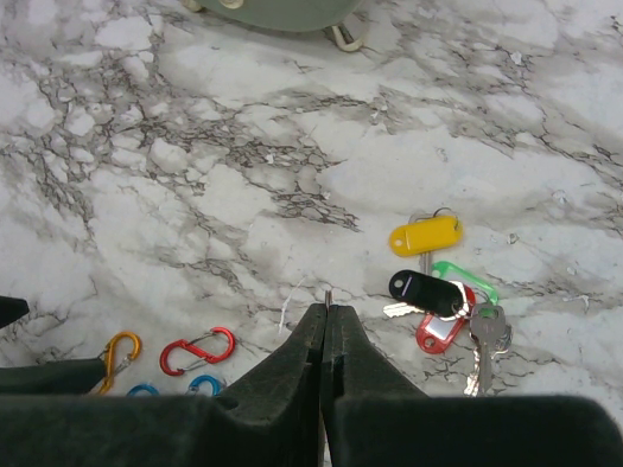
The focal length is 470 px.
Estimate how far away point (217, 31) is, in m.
0.406
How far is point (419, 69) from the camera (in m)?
0.365
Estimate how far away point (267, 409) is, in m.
0.071
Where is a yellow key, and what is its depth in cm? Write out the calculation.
Position in the image: (437, 232)
Endpoints: (389, 244), (460, 227)
Span in pixels = √((460 − 389)² + (244 − 227)²) = 73 px
Actual span ≈ 4.9 cm
Distance from the camera = focal length × actual span / span in pixels = 470 × 4.9 / 73 = 31.5 cm
